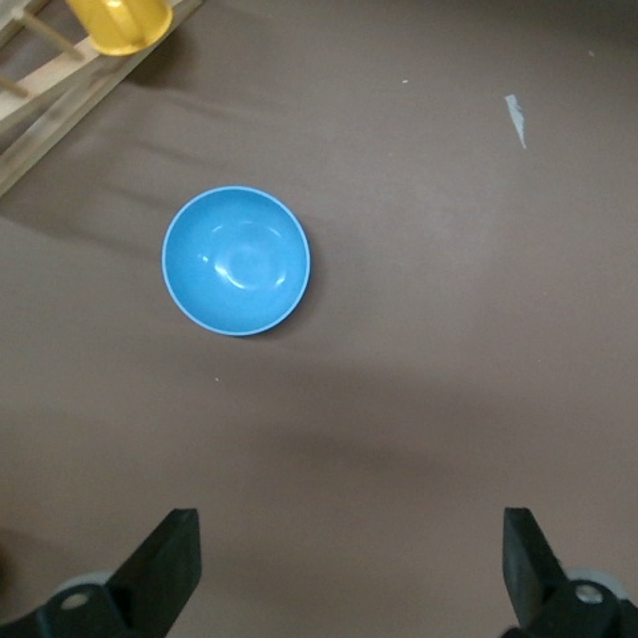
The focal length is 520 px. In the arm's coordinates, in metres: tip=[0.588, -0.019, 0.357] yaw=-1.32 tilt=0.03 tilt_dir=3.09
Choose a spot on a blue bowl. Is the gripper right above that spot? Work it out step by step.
Blue bowl: at (235, 246)
Spot straight below the gripper: (379, 344)
Gap right in the picture ~ -0.138 m
Gap up in the picture ~ 0.099 m
Picture right, in the arm's axes = (cos(yaw), sin(yaw)) = (cos(-1.32), sin(-1.32)) = (0.248, -0.969)
Picture up, in the arm's axes = (-sin(yaw), cos(yaw)) = (0.969, 0.248)
Move = gap right * picture right + gap up * picture up = -0.138 * (0.248, -0.969) + 0.099 * (0.969, 0.248) = (0.062, 0.158) m
New position = tip + move = (0.588, -0.019) + (0.062, 0.158) = (0.650, 0.139) m
Length of the move = sqrt(0.062**2 + 0.158**2) = 0.170 m
Lined up (within 0.02 m)? 0.170 >= 0.02, so no
